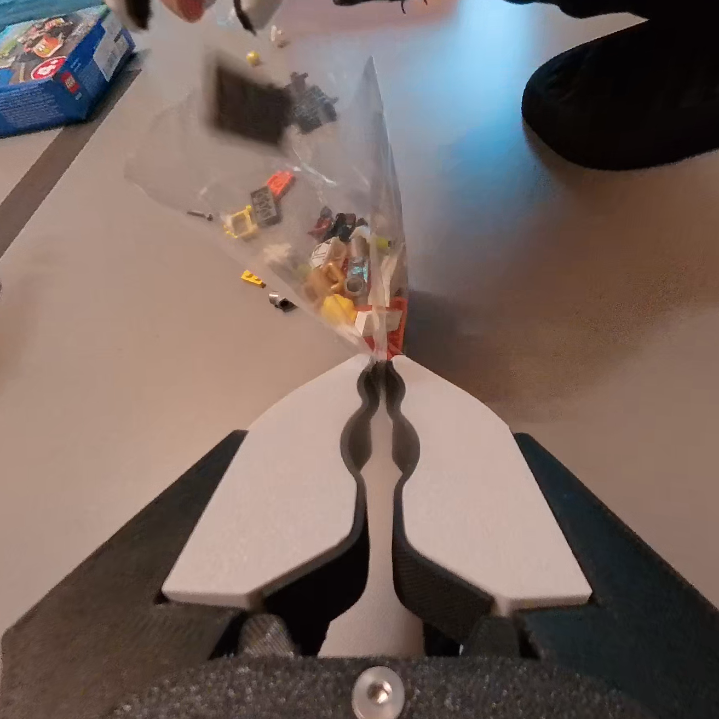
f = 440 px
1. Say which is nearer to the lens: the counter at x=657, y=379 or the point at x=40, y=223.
The counter at x=657, y=379.
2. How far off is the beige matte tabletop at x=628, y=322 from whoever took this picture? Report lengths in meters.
0.197 meters.
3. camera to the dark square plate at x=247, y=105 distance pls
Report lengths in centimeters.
13.3 centimeters.
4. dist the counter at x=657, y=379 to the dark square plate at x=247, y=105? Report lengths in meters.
0.182 meters.
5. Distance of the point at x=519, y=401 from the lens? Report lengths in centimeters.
18.8 centimeters.
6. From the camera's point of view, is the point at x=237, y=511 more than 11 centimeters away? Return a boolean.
False
